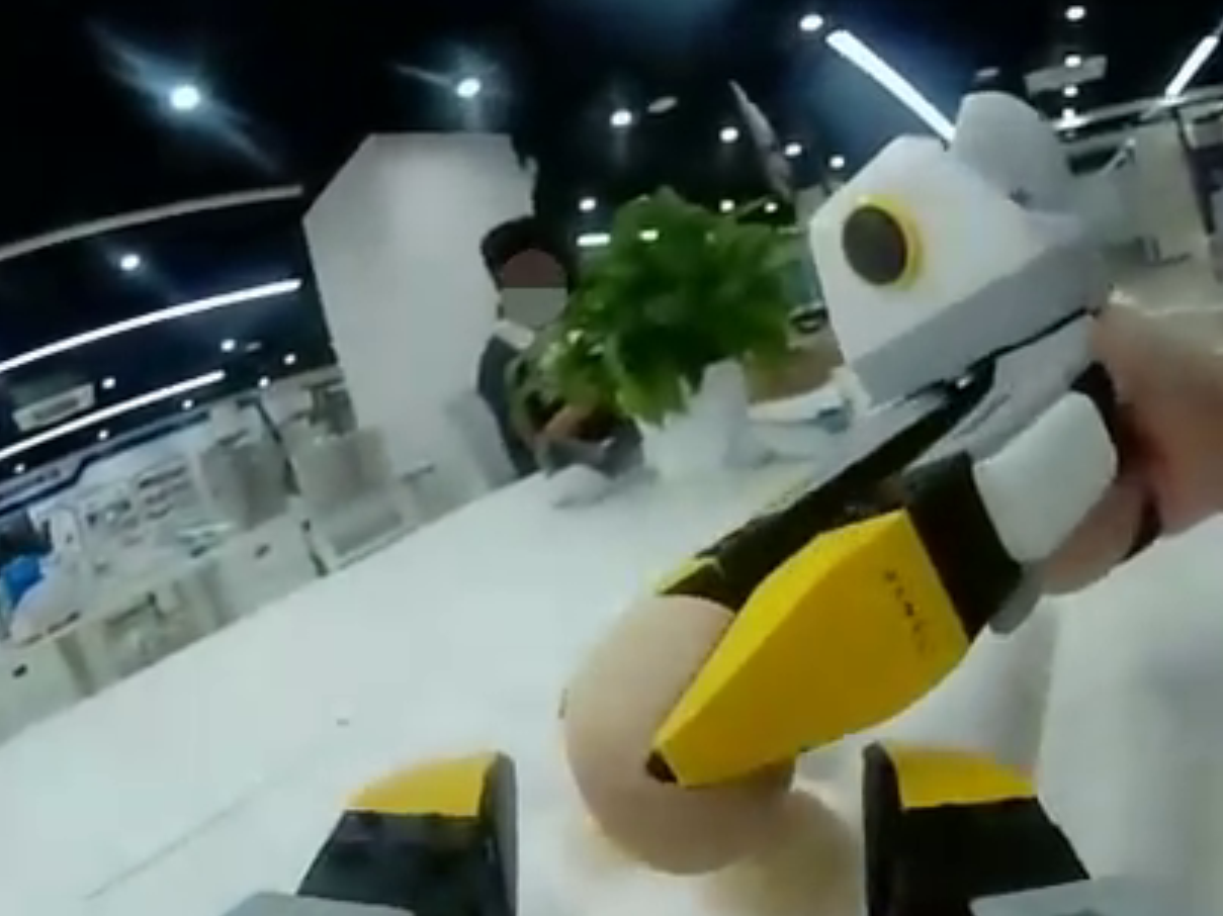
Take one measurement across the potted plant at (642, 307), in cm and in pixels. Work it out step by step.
Actual size ≈ 21.0 cm
Opposite edges: (583, 278), (746, 360)
Size in the image = sqrt((746 - 583)^2 + (360 - 278)^2) = 182 px
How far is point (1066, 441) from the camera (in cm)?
10.3
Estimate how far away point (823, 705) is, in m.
0.086
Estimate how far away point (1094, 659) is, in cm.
21.3
